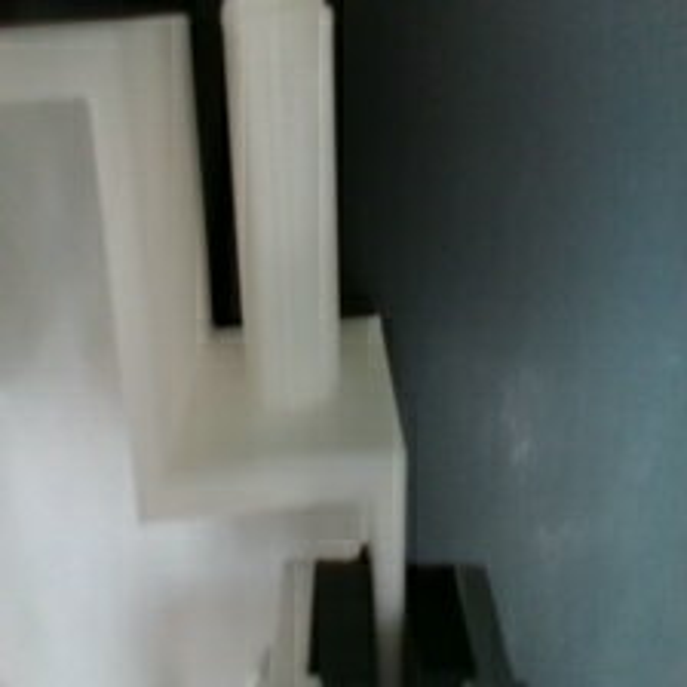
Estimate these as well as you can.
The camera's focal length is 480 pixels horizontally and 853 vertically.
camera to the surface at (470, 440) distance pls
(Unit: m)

The depth is 0.10 m.

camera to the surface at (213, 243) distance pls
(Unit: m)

The depth is 0.08 m.

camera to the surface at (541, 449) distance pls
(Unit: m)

The depth is 0.10 m.

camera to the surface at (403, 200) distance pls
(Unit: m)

The depth is 0.09 m.

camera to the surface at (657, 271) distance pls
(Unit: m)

The depth is 0.09 m.

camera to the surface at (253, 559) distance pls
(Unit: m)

The depth is 0.09 m.

